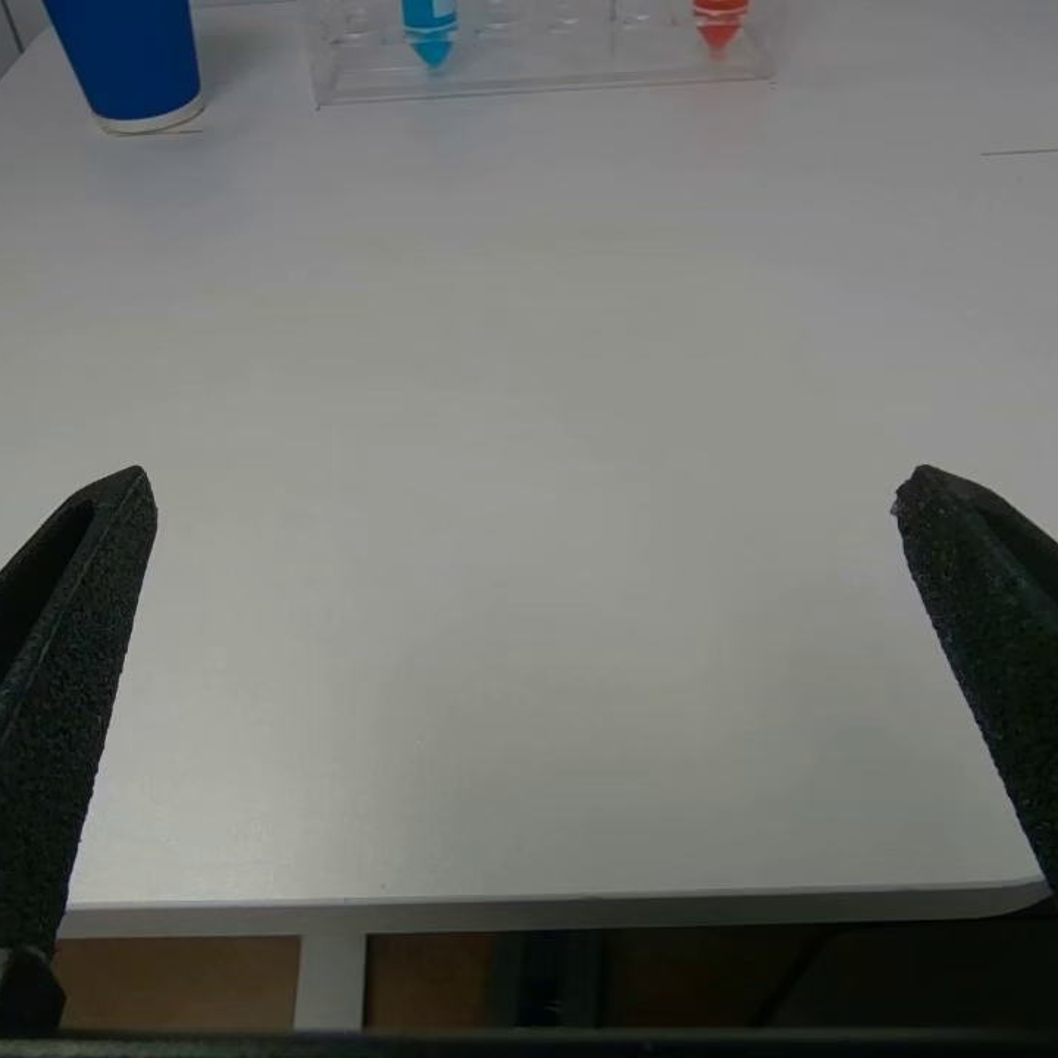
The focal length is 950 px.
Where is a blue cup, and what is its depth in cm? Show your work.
Location: (131, 97)
Opposite edges: (72, 68), (195, 55)
Span in pixels = √((195 - 72)² + (68 - 55)²) = 124 px
Physical span ≈ 6.1 cm
Depth = focal length · physical span / span in pixels = 950 · 6.1 / 124 = 46.7 cm
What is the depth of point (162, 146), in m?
0.487
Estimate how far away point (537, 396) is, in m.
0.322
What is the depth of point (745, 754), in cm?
22.4
